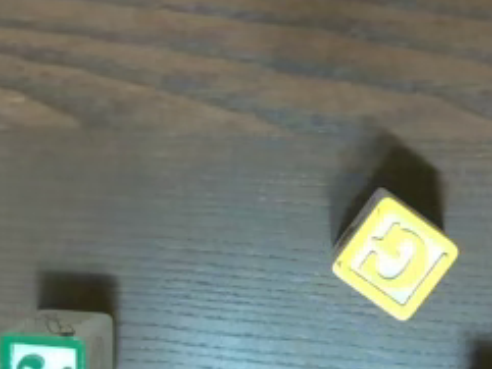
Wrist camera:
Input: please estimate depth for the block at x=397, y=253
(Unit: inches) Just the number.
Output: 8.3
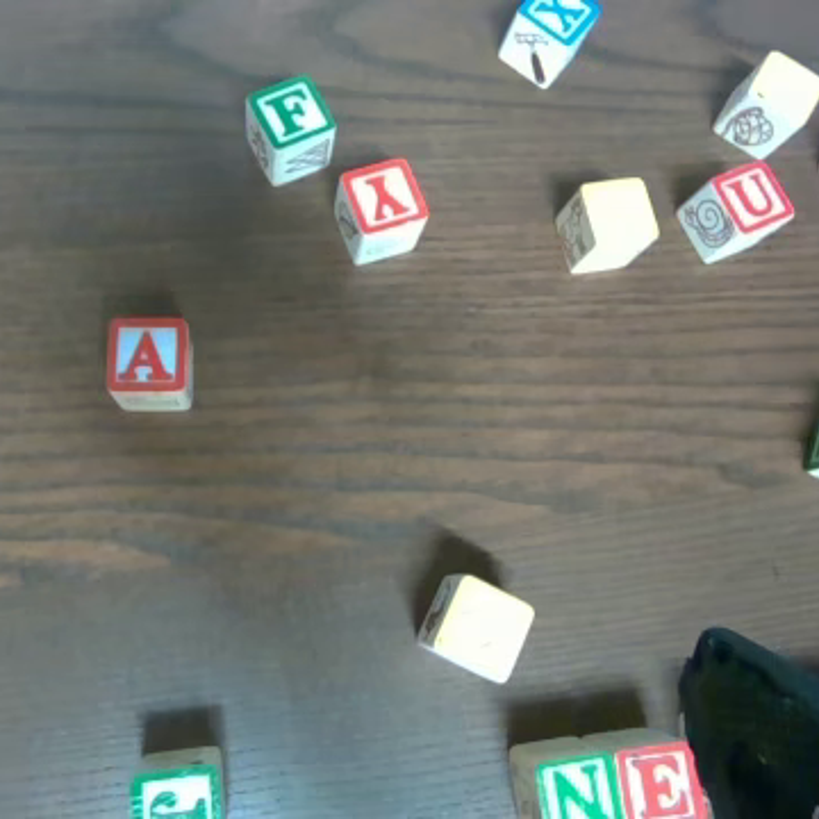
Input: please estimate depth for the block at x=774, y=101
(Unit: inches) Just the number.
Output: 13.4
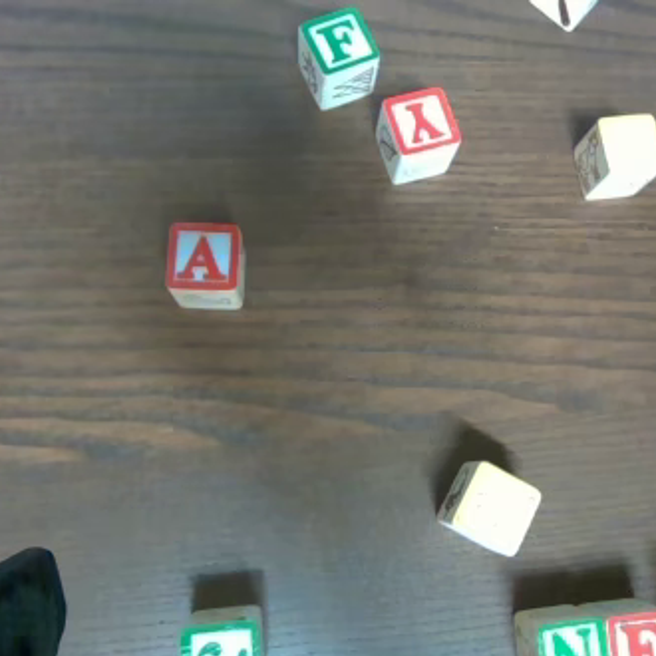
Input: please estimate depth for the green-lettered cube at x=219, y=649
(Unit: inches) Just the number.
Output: 9.8
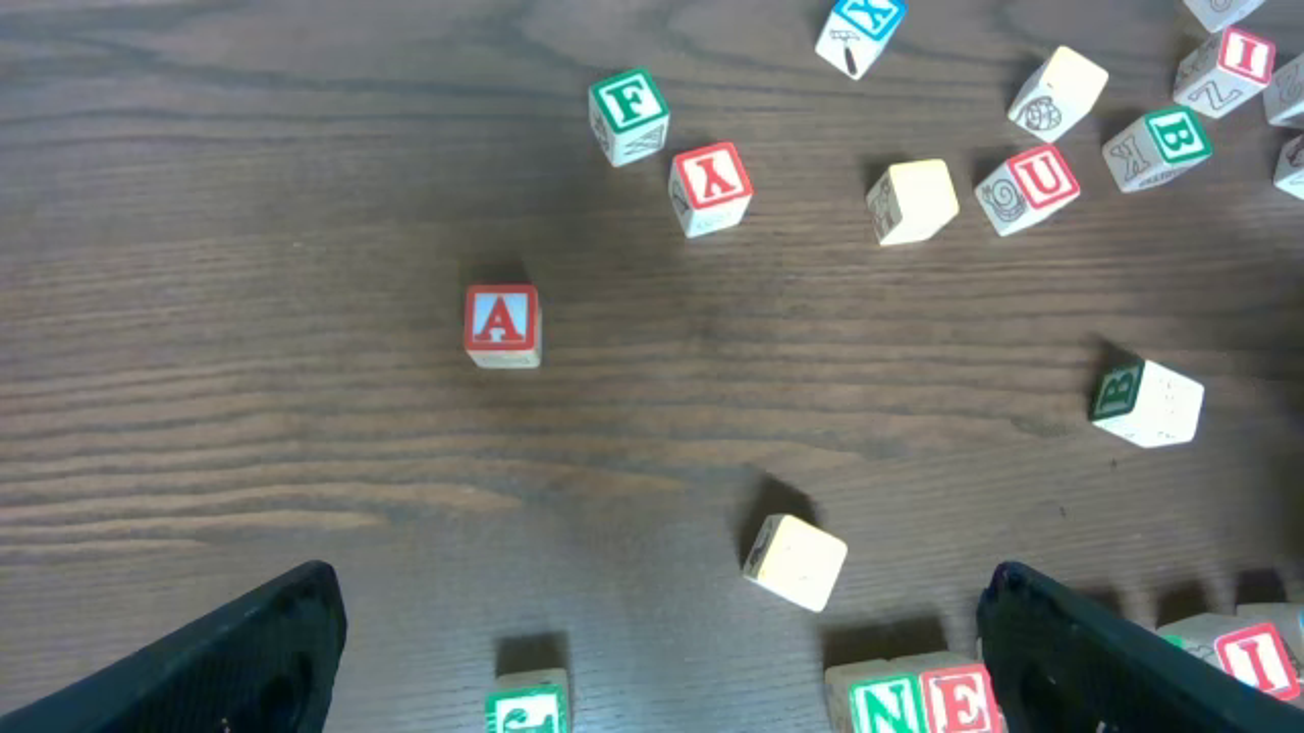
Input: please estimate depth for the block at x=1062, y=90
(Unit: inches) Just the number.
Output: 13.4
